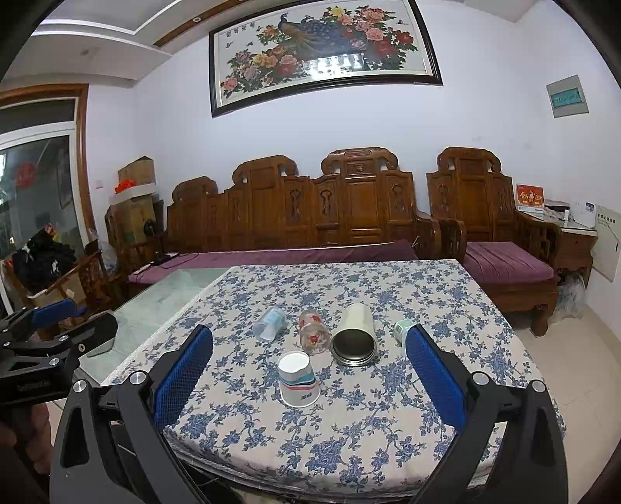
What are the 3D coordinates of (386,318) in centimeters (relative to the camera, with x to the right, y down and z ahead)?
(19.8, 14.5, 58.0)

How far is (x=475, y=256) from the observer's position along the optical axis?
3.421 feet

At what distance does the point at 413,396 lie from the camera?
1.106ft

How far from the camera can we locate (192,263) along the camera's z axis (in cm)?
161.6

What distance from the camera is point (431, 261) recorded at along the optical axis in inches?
34.55

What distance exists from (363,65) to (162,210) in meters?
2.246

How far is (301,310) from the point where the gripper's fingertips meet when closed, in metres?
0.546

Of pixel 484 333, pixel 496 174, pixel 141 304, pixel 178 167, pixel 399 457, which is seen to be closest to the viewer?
pixel 399 457

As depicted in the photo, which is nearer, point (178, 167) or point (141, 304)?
point (141, 304)

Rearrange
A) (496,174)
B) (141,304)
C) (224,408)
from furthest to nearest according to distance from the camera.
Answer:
(496,174) > (141,304) > (224,408)

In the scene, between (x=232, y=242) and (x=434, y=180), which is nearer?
(x=434, y=180)

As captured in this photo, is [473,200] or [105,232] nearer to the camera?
[473,200]

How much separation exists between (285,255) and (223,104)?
1389mm

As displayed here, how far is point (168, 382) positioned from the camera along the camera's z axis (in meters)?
0.069

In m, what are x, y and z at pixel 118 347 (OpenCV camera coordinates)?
(-0.590, 0.267, 0.526)

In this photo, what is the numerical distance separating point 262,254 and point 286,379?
1.333 m

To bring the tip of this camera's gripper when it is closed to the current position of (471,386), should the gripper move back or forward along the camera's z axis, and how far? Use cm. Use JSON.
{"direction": "back", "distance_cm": 6.7}

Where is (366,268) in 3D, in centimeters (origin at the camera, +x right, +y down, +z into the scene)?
(21.8, 2.7, 90.0)

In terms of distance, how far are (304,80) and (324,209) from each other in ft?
3.345

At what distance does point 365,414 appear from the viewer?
0.325 meters

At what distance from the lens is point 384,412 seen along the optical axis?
1.057ft

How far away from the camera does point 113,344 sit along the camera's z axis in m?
0.539

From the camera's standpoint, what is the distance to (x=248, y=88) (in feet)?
4.918

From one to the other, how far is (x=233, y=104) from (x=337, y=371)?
2.001 m

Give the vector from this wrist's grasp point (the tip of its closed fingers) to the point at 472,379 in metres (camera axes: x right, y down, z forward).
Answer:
(0.059, 0.007, -0.065)

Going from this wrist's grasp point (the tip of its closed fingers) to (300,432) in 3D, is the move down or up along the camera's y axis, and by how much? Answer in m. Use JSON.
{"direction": "down", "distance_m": 0.234}

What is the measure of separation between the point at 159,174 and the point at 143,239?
711 mm
